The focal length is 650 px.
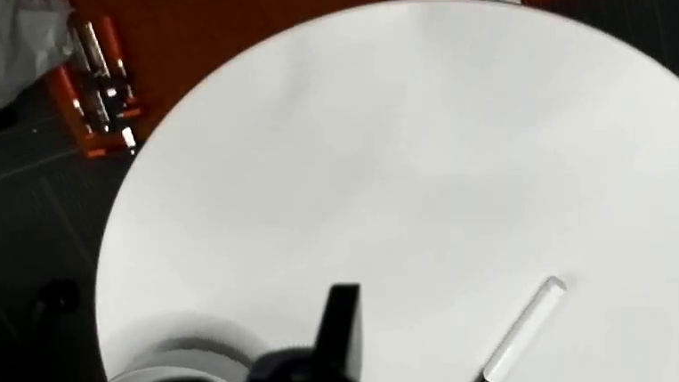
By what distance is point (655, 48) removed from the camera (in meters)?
1.20

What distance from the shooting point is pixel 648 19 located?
1187 millimetres

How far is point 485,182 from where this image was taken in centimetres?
51.0

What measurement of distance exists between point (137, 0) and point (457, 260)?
978mm

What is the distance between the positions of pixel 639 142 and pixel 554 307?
152 mm

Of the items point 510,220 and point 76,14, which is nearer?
point 510,220

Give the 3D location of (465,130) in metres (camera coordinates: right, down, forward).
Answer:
(0.098, -0.047, 0.500)

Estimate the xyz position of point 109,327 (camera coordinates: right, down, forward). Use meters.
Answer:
(-0.201, 0.121, 0.594)

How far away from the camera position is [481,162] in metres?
0.51

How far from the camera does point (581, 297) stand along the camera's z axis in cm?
53.1

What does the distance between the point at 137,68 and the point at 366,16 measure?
0.94 meters

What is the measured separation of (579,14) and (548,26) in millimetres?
816

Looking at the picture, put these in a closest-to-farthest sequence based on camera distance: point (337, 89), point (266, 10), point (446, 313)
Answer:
point (337, 89)
point (446, 313)
point (266, 10)

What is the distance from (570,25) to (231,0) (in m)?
0.91

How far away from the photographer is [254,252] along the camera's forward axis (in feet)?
1.82

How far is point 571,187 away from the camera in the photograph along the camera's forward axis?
1.650ft

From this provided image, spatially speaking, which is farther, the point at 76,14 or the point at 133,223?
the point at 76,14

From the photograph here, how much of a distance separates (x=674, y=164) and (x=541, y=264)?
0.13 meters

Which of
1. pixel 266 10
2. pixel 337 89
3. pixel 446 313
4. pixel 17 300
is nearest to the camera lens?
pixel 337 89

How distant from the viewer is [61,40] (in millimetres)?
1267

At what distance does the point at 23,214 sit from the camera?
4.828 ft

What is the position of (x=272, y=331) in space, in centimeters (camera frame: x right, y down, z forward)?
(-5.8, 12.4, 57.8)
